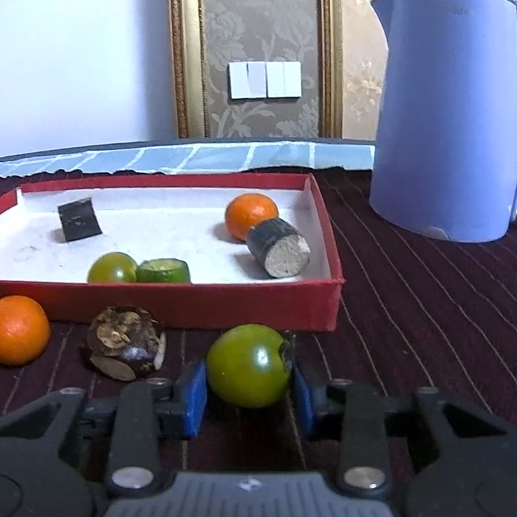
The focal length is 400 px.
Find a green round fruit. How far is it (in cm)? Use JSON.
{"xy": [248, 372], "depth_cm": 12.7}
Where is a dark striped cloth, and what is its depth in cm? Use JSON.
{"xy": [500, 335], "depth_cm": 19.6}
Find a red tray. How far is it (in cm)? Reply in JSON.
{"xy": [134, 298], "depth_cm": 20.5}
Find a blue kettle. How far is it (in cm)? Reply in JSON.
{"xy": [455, 107], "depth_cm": 26.9}
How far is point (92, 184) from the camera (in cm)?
37.4
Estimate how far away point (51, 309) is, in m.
0.21
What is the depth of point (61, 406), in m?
0.08
